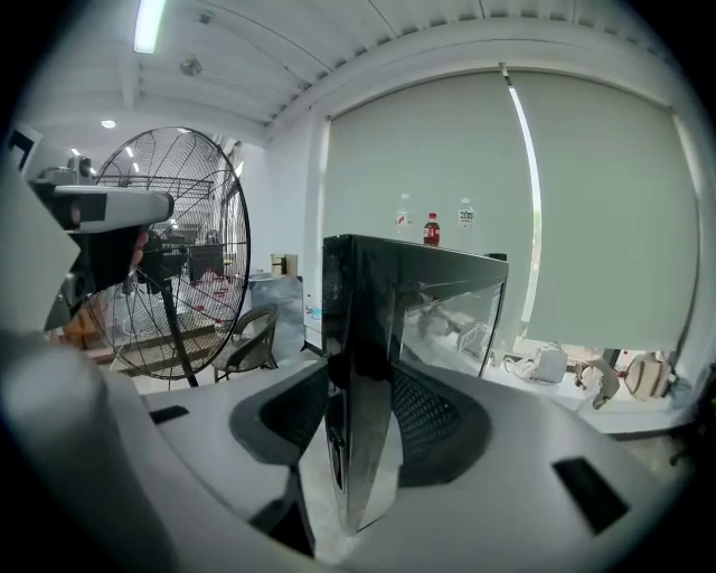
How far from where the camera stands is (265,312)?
117.6 centimetres

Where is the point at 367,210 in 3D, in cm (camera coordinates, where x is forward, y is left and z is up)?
(135.1, -5.9, 57.9)

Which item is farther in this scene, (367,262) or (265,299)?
(265,299)

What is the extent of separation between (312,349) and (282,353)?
325mm

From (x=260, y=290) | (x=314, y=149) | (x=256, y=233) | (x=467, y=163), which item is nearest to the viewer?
(x=467, y=163)

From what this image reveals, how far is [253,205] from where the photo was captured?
7.403 ft

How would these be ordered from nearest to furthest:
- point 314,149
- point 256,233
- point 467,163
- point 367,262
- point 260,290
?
point 367,262
point 467,163
point 260,290
point 314,149
point 256,233

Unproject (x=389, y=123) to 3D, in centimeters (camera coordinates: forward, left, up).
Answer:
(111.1, -24.7, 132.0)

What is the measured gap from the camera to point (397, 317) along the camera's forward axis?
103 mm

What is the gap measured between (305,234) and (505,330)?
1768 millimetres

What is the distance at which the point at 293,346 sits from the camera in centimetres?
158.2

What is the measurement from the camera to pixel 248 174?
238.0 cm

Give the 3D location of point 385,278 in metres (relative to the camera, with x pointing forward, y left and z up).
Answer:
(0.095, -0.014, 0.001)

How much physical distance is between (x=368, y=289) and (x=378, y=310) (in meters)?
0.015

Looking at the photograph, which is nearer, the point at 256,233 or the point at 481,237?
the point at 481,237

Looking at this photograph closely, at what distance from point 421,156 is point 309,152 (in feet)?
3.568

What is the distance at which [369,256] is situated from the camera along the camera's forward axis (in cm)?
8.9

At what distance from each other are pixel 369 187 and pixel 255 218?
1.891 m

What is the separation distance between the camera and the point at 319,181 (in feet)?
5.144

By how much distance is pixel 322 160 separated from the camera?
1.544m

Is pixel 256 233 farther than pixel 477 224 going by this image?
Yes

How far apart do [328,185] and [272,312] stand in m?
1.320

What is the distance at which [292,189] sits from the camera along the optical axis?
1.598 meters
